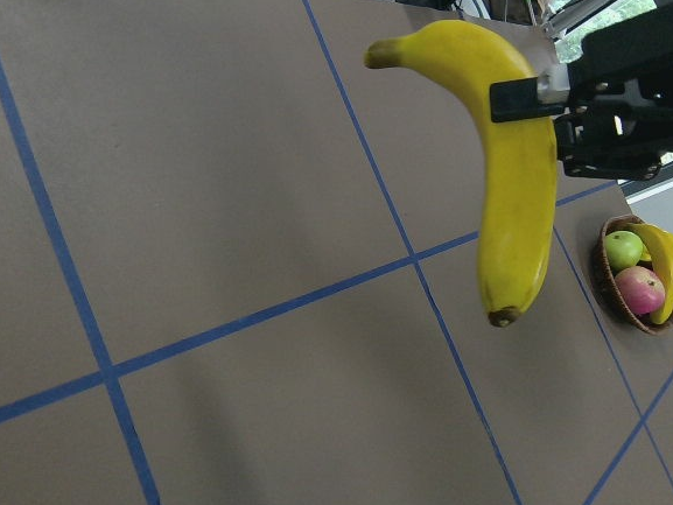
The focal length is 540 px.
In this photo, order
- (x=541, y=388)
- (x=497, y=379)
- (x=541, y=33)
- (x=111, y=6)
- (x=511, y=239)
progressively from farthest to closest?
(x=541, y=33) → (x=541, y=388) → (x=497, y=379) → (x=111, y=6) → (x=511, y=239)

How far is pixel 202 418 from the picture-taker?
441mm

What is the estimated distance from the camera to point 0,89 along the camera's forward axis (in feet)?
1.402

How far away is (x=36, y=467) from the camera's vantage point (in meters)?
0.358

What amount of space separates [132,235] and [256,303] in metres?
0.128

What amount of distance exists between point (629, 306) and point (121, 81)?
887 mm

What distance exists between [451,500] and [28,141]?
0.536 metres

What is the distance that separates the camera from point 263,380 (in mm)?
489

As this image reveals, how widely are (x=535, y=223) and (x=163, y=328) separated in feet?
0.995

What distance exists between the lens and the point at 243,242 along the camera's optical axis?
1.729 feet

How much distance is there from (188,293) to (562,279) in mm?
676

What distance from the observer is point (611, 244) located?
991 mm

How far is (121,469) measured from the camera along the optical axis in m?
0.390

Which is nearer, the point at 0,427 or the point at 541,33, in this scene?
the point at 0,427

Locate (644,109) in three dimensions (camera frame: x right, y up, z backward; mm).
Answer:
(149, 70, -263)

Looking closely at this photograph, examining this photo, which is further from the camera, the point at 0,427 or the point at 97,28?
the point at 97,28

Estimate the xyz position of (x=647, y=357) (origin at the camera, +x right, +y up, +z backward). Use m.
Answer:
(0.586, -0.198, -1.022)

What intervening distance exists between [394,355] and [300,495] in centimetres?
18.9

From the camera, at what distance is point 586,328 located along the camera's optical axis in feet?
2.973

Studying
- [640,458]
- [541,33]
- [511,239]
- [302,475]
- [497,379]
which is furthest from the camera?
[541,33]

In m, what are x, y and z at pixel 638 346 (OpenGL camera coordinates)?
(0.563, -0.176, -1.012)

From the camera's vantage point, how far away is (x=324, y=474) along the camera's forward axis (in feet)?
1.627

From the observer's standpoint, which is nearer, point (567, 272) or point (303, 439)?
point (303, 439)
